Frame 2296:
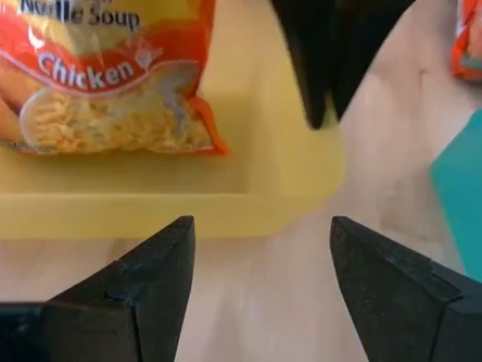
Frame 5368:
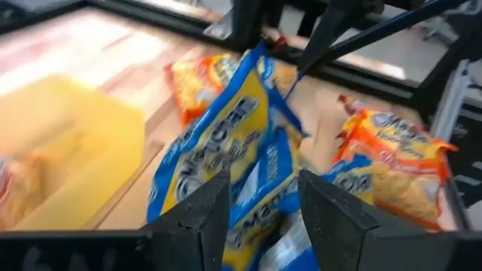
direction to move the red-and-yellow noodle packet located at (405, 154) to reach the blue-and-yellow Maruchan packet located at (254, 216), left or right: left
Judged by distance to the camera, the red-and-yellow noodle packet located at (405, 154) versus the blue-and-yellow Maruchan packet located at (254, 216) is farther.
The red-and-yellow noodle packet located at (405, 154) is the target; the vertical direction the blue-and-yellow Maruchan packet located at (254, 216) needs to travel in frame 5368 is up.
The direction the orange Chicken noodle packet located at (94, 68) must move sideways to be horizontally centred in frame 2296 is right.
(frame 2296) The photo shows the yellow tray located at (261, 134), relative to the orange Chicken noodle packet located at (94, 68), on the right.
